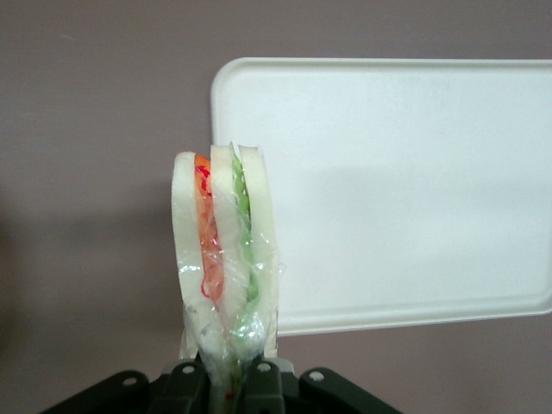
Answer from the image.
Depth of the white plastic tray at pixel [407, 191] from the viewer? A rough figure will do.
approximately 34 cm

